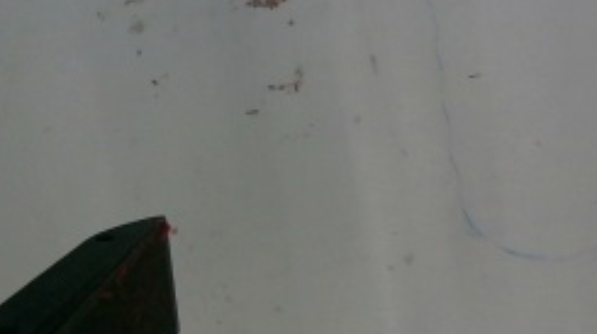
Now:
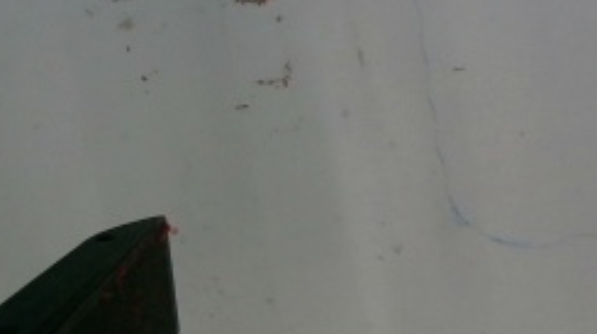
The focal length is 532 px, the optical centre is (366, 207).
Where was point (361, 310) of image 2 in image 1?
[371, 321]
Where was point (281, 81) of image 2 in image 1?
[292, 86]
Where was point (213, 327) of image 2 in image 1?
out of view
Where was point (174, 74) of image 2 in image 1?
[184, 78]
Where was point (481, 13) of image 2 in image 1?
[498, 18]
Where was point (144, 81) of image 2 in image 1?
[155, 85]
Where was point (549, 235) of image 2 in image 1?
[565, 247]
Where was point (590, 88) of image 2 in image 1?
out of view
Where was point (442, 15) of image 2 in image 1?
[458, 20]
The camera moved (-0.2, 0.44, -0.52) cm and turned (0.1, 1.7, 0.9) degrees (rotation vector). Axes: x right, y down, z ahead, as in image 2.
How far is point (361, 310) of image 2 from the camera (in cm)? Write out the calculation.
Match in image 1: (371, 321)
Lens distortion: small
With the camera's turn undone = (371, 321) rotated by (-0.1, -1.7, -0.9) degrees = (357, 322)
Shift in y = 322 − 310 = 12 px
Pixels from centre = 322 − 207 = 115 px
Depth = (focal length × move down − pixels from centre × move ahead) / shift = (532 × 0.44 − 115 × (-0.52)) / 12 = (234.08 − (-59.8)) / 12 = 293.88 / 12 = 24.5 cm
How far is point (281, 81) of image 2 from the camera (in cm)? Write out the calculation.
Match in image 1: (292, 86)
Lens distortion: small
With the camera's turn undone = (292, 86) rotated by (-0.1, -1.7, -0.9) degrees = (274, 88)
Shift in x = 274 − 281 = -7 px, too small to triangulate
Estimated depth ≈ 23.7 cm
